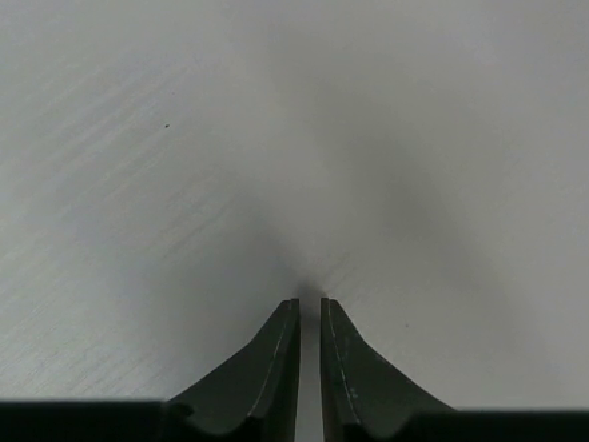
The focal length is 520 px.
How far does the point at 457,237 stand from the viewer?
0.16 m

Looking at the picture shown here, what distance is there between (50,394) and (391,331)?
0.10 m

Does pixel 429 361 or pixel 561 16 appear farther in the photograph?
pixel 561 16

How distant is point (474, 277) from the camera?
0.526 feet

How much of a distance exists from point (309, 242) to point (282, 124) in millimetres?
36

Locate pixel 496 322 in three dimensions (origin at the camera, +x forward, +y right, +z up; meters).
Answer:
(0.159, 0.063, -0.032)

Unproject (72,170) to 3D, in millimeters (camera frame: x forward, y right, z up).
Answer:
(151, -63, 14)

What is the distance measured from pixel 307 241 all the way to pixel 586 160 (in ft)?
0.32

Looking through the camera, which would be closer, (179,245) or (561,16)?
(179,245)

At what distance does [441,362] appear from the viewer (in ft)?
0.51

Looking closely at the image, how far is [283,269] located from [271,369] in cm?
6.1

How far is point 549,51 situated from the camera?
17.3 centimetres

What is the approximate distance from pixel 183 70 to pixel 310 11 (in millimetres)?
44

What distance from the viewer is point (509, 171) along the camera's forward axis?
0.17 metres

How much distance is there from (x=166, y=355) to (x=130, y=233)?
0.120ft

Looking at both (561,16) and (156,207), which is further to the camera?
(561,16)

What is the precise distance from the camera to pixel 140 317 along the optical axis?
14.7cm

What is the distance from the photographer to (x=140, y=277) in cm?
14.9

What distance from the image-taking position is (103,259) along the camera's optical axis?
14.8 centimetres

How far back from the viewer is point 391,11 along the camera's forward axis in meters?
0.17

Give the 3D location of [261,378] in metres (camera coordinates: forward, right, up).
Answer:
(0.089, -0.006, -0.027)
